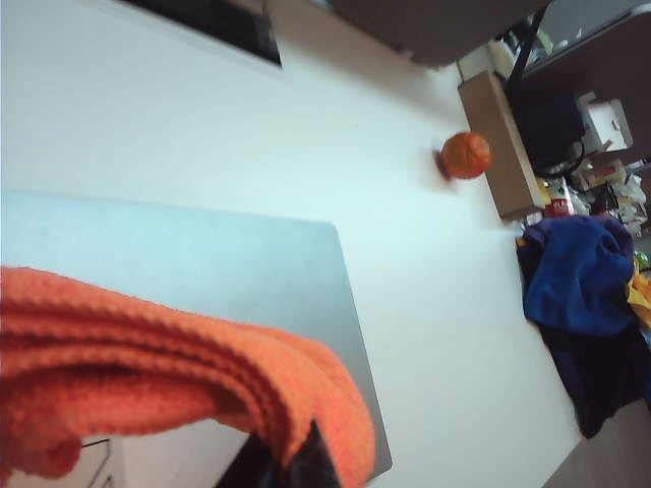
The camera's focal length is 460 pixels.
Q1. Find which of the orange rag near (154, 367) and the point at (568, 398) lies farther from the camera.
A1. The point at (568, 398) is deeper.

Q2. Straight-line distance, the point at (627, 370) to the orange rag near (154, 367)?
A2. About 35.3 inches.

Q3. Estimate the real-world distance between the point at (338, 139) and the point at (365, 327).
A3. It's about 9.1 inches.

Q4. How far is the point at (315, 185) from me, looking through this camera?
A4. About 19.4 inches.

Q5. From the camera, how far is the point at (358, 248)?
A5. The camera is 20.1 inches from the point at (358, 248).

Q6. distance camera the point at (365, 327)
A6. That's 18.5 inches.

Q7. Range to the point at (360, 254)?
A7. About 20.1 inches.

